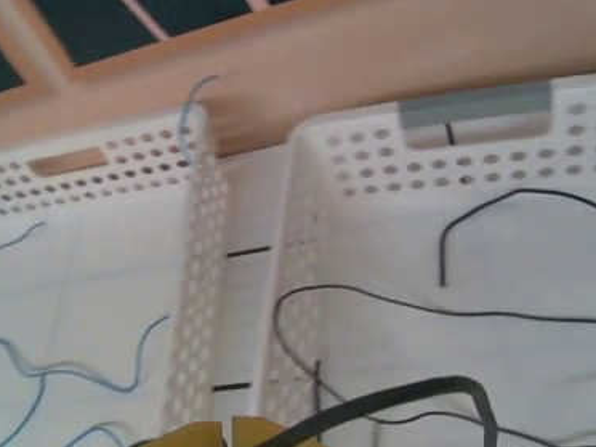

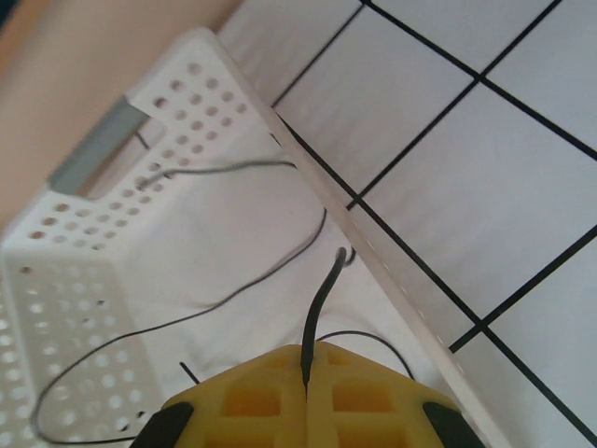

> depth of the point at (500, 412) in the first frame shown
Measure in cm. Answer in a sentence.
The point at (500, 412) in the first frame shown lies at roughly 34.1 centimetres from the camera.
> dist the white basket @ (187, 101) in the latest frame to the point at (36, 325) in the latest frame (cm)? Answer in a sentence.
The actual distance between the white basket @ (187, 101) in the latest frame and the point at (36, 325) in the latest frame is close to 17.2 centimetres.
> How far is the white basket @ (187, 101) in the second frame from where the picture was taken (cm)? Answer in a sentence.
The camera depth at the white basket @ (187, 101) in the second frame is 23.1 centimetres.
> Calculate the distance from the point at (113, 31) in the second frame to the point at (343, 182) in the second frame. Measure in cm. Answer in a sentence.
The real-world distance between the point at (113, 31) in the second frame and the point at (343, 182) in the second frame is approximately 21.3 centimetres.
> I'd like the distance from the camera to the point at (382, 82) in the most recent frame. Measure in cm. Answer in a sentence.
The point at (382, 82) in the most recent frame appears at a camera distance of 23.9 centimetres.
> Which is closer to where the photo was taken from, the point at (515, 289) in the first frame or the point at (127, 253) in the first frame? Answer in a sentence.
Checking the point at (515, 289) in the first frame against the point at (127, 253) in the first frame, the one with less depth is the point at (515, 289) in the first frame.
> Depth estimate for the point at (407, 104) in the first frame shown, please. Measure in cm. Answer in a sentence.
From the lens, the point at (407, 104) in the first frame shown is about 37.3 centimetres away.
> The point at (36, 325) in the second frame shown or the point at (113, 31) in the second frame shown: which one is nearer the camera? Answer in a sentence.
Of the point at (113, 31) in the second frame shown and the point at (36, 325) in the second frame shown, the one nearer the lens is the point at (36, 325) in the second frame shown.
